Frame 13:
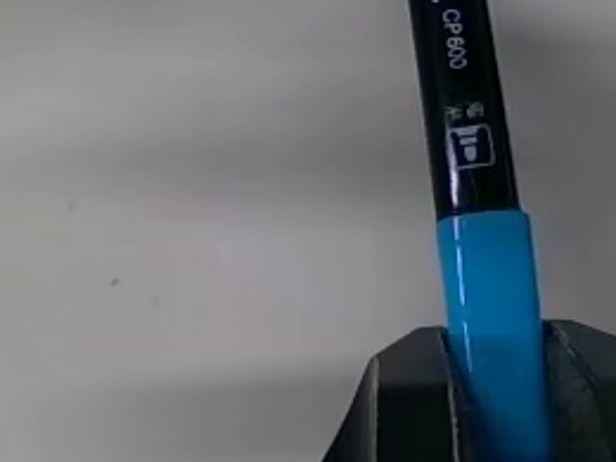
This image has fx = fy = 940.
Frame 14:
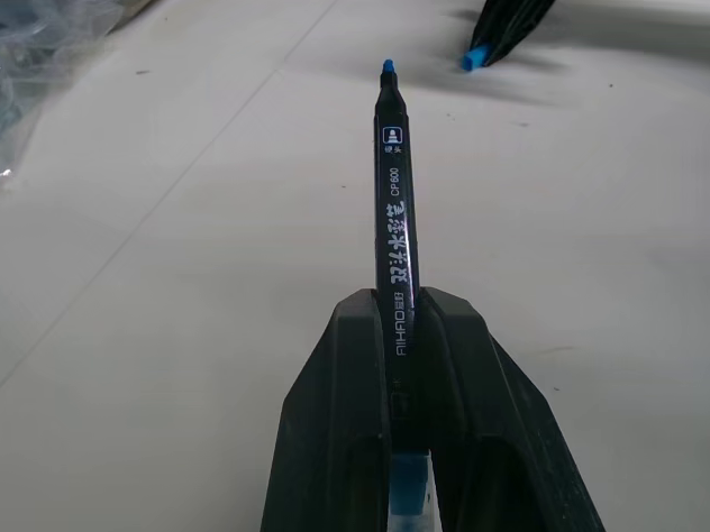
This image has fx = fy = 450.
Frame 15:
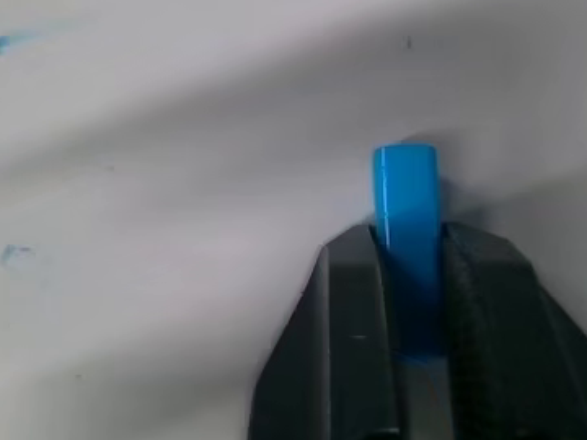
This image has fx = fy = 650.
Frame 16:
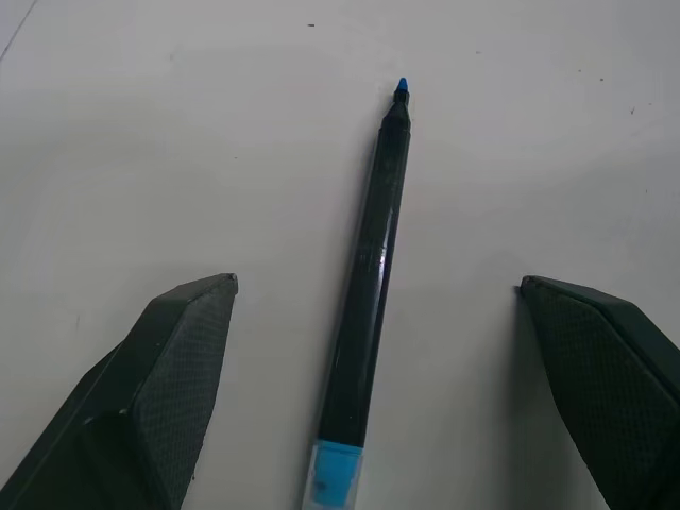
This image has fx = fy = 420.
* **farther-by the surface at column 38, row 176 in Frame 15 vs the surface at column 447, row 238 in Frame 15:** 23 mm
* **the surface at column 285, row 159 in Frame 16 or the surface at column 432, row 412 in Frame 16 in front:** the surface at column 432, row 412 in Frame 16
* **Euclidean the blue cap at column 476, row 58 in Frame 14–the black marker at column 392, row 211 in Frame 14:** 250 mm
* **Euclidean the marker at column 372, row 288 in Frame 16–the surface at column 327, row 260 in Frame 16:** 16 mm
